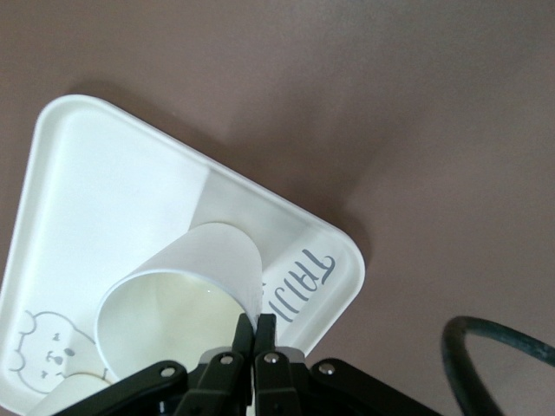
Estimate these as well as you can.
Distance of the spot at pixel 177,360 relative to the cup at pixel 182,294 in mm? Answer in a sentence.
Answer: The cup at pixel 182,294 and the spot at pixel 177,360 sit about 43 millimetres from each other.
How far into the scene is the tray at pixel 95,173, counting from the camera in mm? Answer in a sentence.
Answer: The tray at pixel 95,173 lies at roughly 213 millimetres from the camera.
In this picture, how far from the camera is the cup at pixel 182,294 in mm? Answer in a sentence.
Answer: Seen from the camera, the cup at pixel 182,294 lies at a depth of 211 millimetres.
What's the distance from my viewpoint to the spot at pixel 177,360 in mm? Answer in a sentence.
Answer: The camera is separated from the spot at pixel 177,360 by 177 millimetres.
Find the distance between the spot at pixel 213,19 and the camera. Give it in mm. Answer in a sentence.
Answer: The distance between the lens and the spot at pixel 213,19 is 176 millimetres.
